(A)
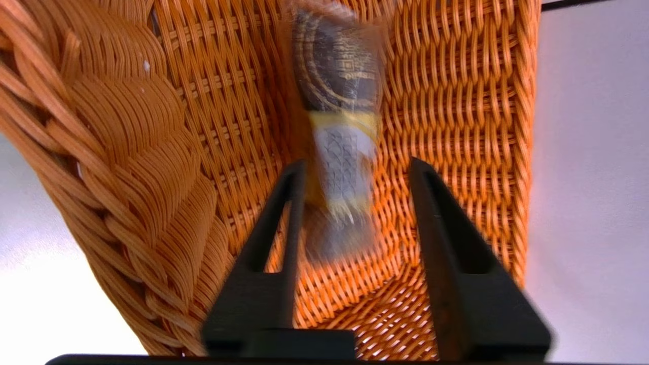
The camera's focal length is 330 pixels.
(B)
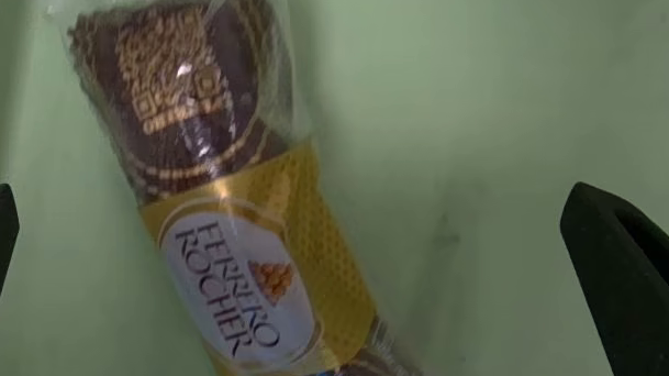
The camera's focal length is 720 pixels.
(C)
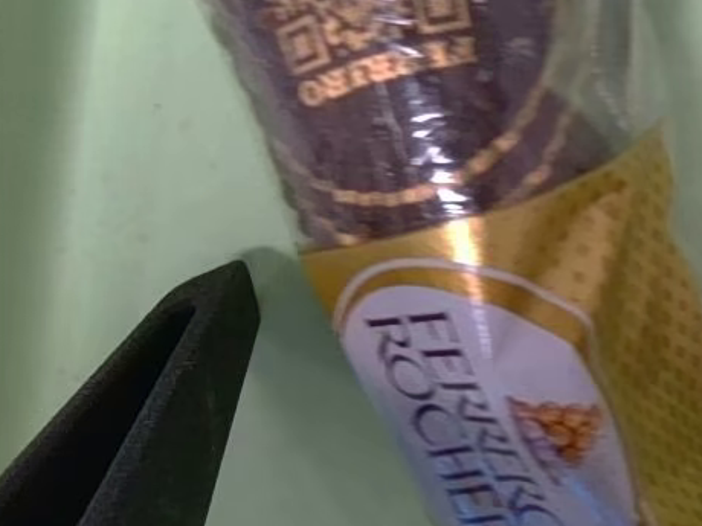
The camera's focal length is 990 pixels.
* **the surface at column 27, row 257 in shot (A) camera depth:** 0.143 m.
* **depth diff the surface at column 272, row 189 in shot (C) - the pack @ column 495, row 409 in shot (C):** 0.040 m.
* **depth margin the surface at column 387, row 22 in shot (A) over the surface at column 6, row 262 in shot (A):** 0.047 m.
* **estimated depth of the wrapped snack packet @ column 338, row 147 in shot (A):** 0.146 m.
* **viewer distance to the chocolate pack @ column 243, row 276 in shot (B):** 0.131 m.
